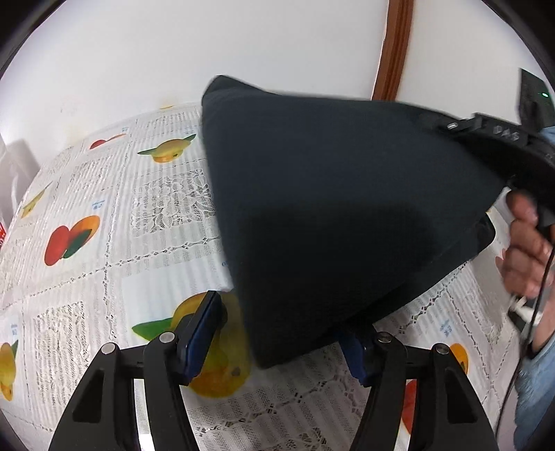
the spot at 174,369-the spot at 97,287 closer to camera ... The spot at 174,369
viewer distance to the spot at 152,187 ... 18.9 cm
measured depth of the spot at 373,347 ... 7.0 cm
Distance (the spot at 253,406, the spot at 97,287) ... 13.5 cm
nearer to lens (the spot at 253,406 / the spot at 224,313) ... The spot at 253,406
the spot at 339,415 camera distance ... 8.5 cm
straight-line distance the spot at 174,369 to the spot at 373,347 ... 7.6 cm
